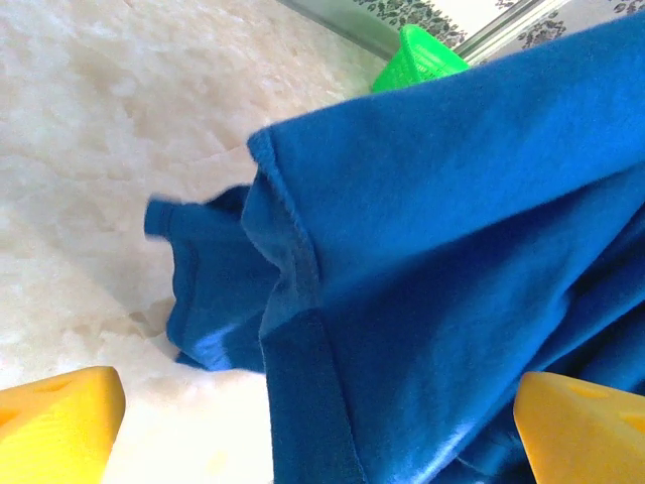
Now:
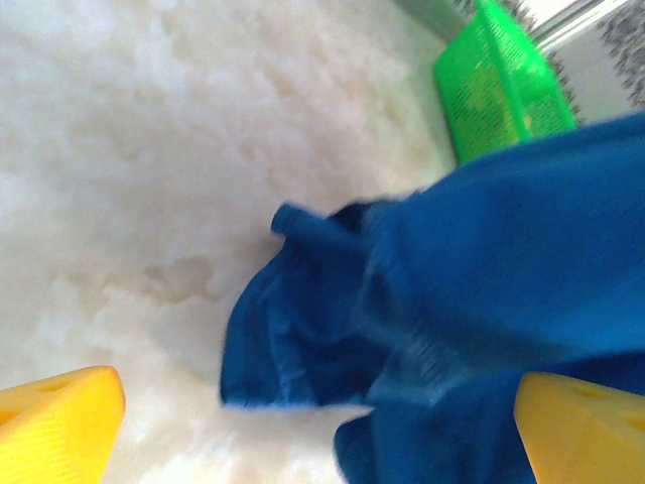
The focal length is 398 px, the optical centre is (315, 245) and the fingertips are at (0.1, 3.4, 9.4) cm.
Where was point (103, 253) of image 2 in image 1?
[96, 308]
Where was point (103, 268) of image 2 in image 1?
[97, 319]
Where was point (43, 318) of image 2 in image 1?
[60, 361]
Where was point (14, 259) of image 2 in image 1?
[34, 322]
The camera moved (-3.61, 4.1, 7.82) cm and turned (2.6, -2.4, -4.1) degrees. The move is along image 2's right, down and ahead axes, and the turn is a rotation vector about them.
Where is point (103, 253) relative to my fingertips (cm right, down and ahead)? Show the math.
Same point in image 1: (96, 308)
Lens distortion: small
With the camera's turn undone = (96, 308) rotated by (-2.6, 2.4, 4.1) degrees = (111, 310)
Parallax in y = 310 - 253 = 57 px
Pixels from centre = 310 - 245 = 65 px
Depth = (focal length * move down - pixels from centre * move ahead) / parallax = (398 * 4.1 - 65 * 7.82) / 57 = (1631.8 - 508.3) / 57 = 1123.5 / 57 = 19.7 cm
Right of the camera ~ -10.7 cm
Down from the camera ~ 0.4 cm
Offset = (right, down, depth) - fingertips = (-10.7, 0.4, 19.7) - (0.1, 3.4, 9.4) = (-10.8, -3.0, 10.3) cm
Between the fingers? no
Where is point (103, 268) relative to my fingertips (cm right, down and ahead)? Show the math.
Same point in image 1: (97, 319)
Lens distortion: small
With the camera's turn undone = (97, 319) rotated by (-2.6, 2.4, 4.1) degrees = (111, 321)
Parallax in y = 321 - 268 = 53 px
Pixels from centre = 321 - 245 = 76 px
Depth = (focal length * move down - pixels from centre * move ahead) / parallax = (398 * 4.1 - 76 * 7.82) / 53 = (1631.8 - 594.32) / 53 = 1037.48 / 53 = 19.6 cm
Right of the camera ~ -10.6 cm
Down from the camera ~ 1.2 cm
Offset = (right, down, depth) - fingertips = (-10.6, 1.2, 19.6) - (0.1, 3.4, 9.4) = (-10.7, -2.2, 10.2) cm
Between the fingers? no
